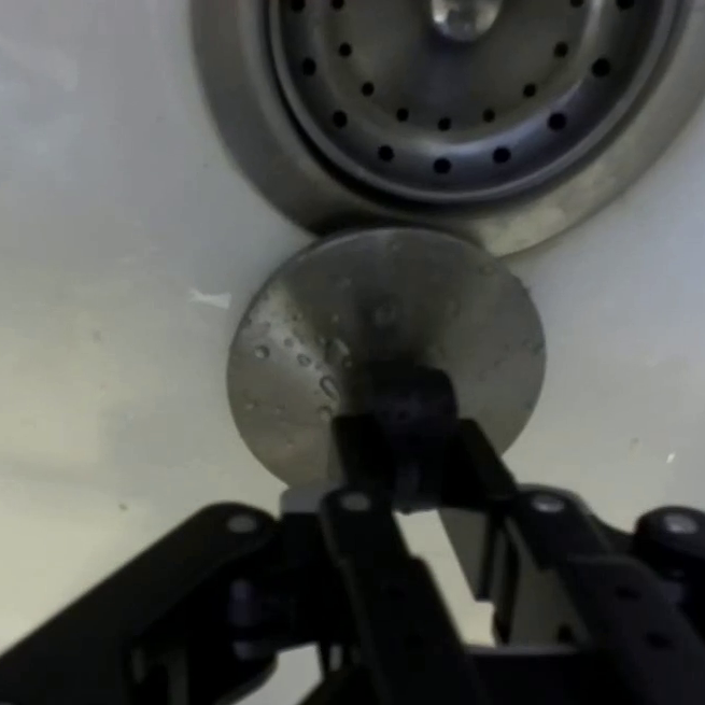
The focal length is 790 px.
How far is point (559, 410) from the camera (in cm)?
21.2
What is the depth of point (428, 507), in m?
0.160
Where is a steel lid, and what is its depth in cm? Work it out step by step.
Position in the image: (371, 296)
Opposite edges: (227, 380), (541, 320)
Span in the image = √((541 - 227)² + (380 - 320)²) = 320 px
Real span ≈ 7.5 cm
Distance = focal length · real span / span in the image = 790 · 7.5 / 320 = 18.5 cm
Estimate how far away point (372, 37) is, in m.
0.160
